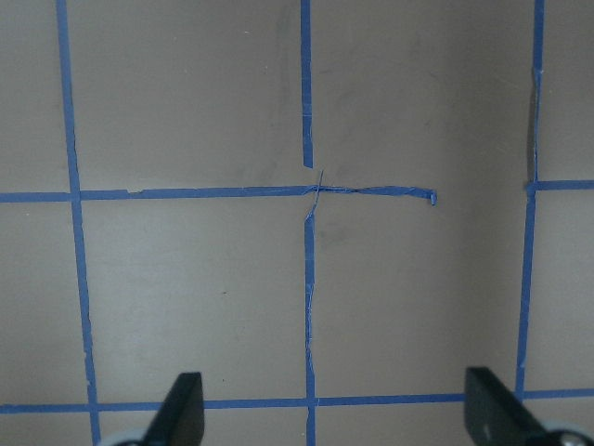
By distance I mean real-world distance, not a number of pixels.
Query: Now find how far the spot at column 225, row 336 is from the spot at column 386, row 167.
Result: 25.4 cm
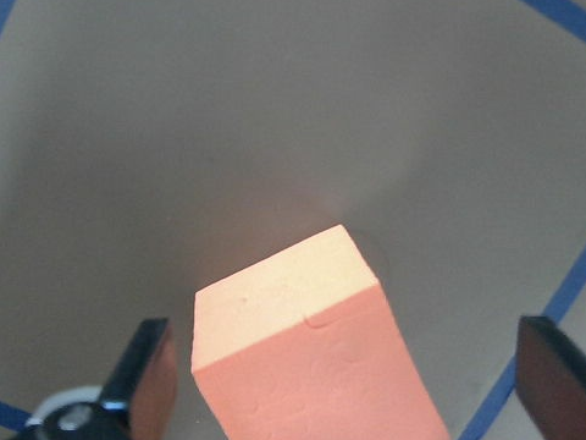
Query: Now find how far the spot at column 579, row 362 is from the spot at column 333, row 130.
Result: 11.9 cm
